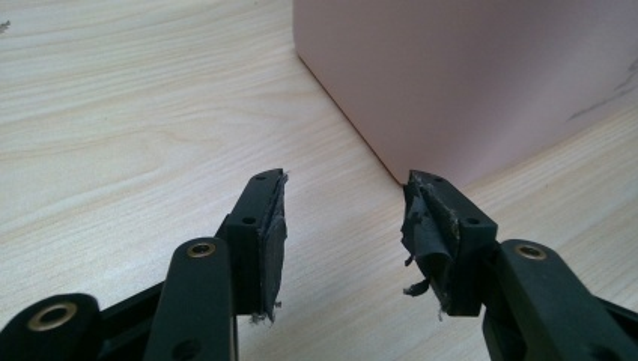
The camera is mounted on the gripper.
Question: I'm trying to figure out if the point at (483, 21) or the point at (82, 345) is closer to the camera. Which?
Answer: point at (82, 345)

Question: What's the distance from my viewpoint to the point at (88, 66) (inches)? Number only.
Answer: 7.7

Question: which is nearer, the point at (504, 282) or the point at (243, 26)
Answer: point at (504, 282)

